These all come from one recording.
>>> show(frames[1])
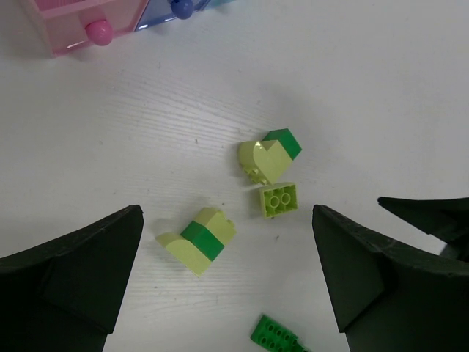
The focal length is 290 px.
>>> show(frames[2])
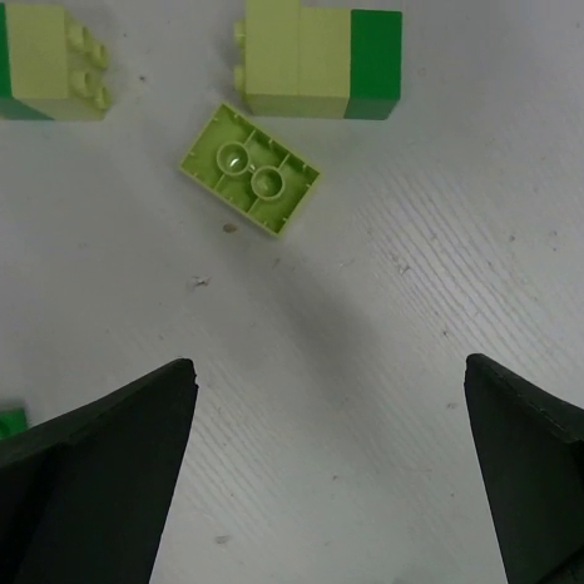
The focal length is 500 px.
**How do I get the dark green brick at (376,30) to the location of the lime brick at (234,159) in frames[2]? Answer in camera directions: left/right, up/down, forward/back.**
0.05m to the left, 0.04m down, 0.01m forward

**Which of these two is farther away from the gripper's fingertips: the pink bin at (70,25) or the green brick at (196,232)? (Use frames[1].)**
the pink bin

